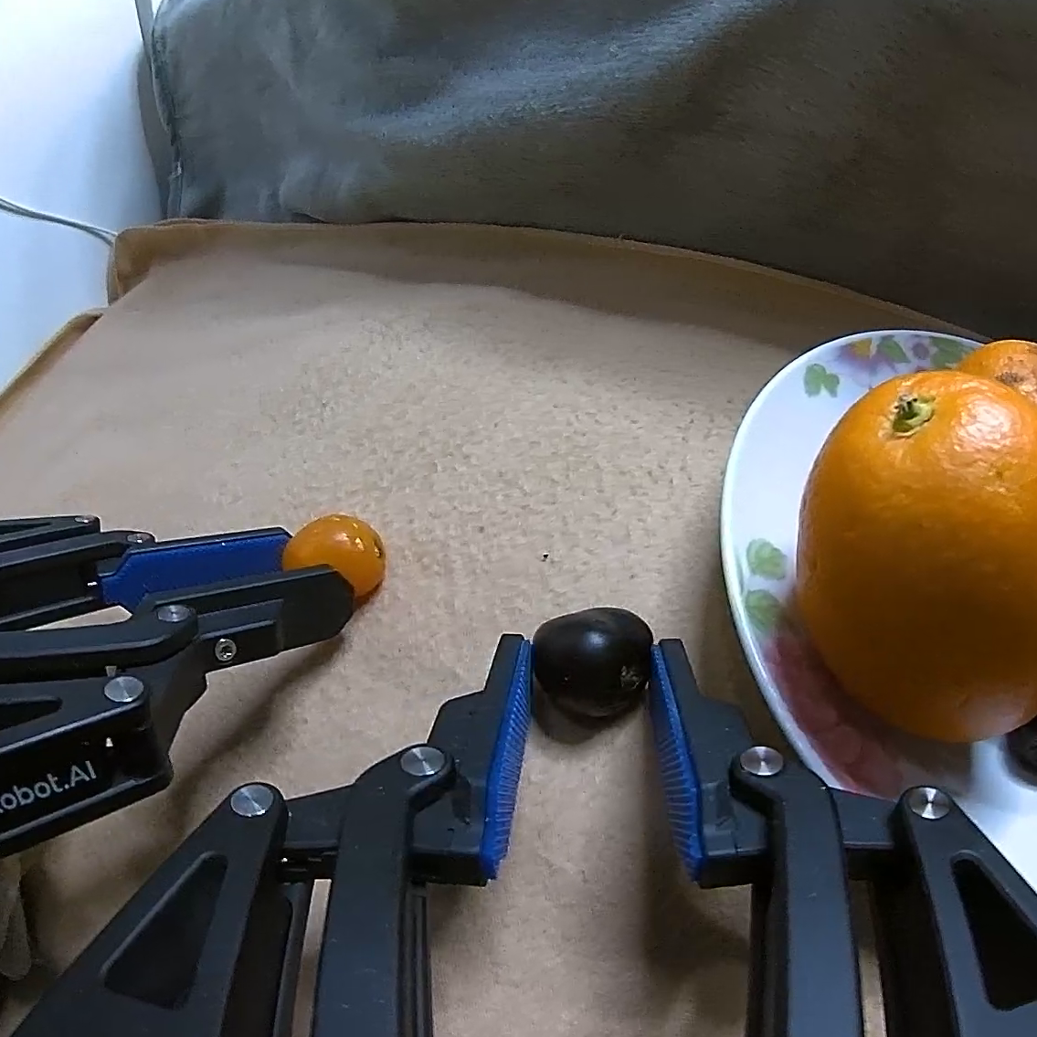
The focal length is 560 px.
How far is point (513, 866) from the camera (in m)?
0.102
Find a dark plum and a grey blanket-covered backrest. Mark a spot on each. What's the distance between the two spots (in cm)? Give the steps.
Dark plum: pixel (591, 659), depth ~ 11.3 cm
Grey blanket-covered backrest: pixel (926, 122), depth ~ 12.7 cm
Gap across the image ~ 19.6 cm
Depth gap = 12.7 - 11.3 = 1.4 cm
Total distance = sqrt(gap across the image**2 + depth gap**2) = sqrt(19.6**2 + 1.4**2) = 19.6 cm
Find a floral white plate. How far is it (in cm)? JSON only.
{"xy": [861, 757], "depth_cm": 9.1}
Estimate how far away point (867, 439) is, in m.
0.081
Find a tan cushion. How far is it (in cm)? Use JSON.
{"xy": [531, 407], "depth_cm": 18.3}
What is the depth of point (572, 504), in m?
0.159
